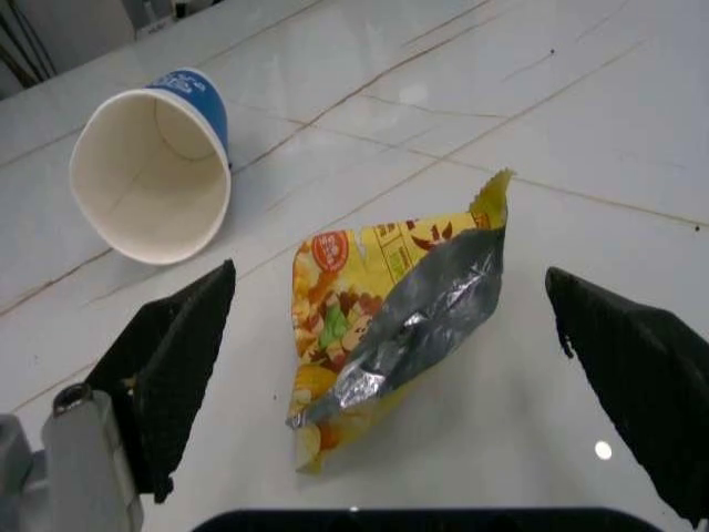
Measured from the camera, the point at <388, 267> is 150 millimetres away.
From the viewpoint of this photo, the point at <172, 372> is 82 millimetres away.
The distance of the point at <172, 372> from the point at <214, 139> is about 167 millimetres.
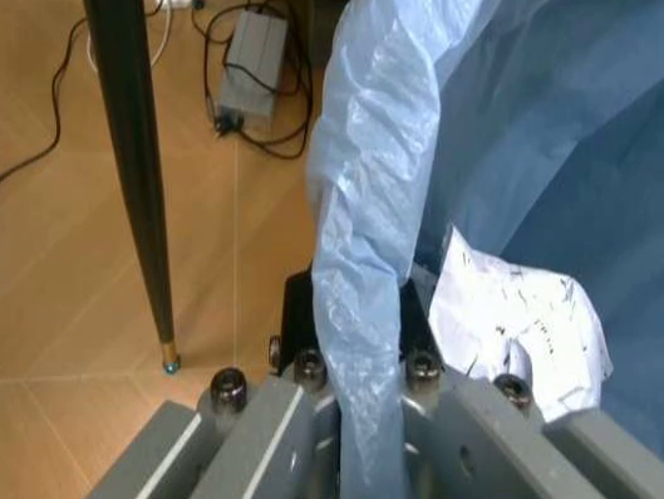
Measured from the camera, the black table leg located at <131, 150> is 409 millimetres away.
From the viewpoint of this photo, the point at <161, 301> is 605 millimetres away.
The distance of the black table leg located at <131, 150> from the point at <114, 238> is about 524 millimetres.
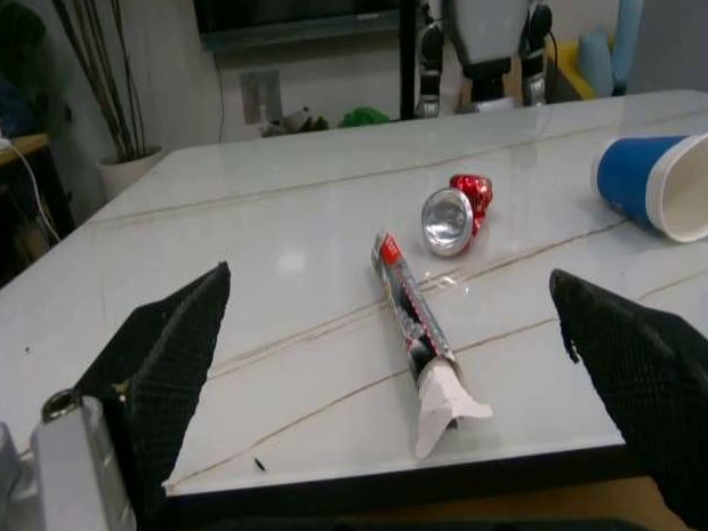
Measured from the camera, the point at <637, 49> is 1649 millimetres away.
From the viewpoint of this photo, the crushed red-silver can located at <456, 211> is 400 millimetres away.
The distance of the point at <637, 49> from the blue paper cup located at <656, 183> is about 1716 millimetres.
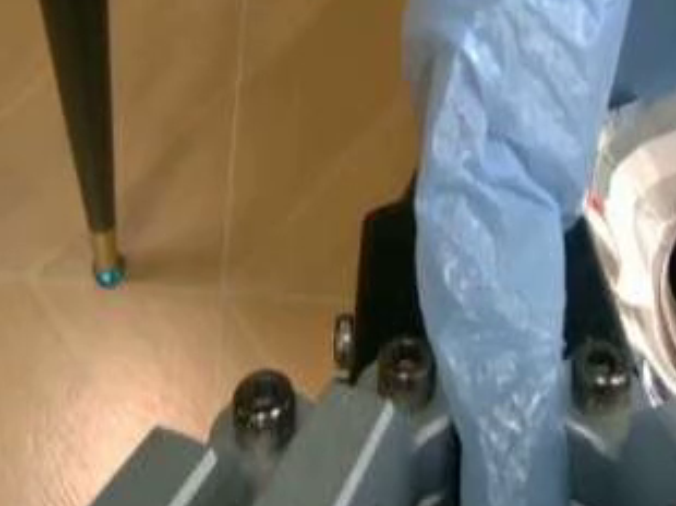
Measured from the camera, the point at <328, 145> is 869 millimetres away.
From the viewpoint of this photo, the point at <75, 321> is 792 millimetres away.
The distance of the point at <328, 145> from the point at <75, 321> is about 318 millimetres.
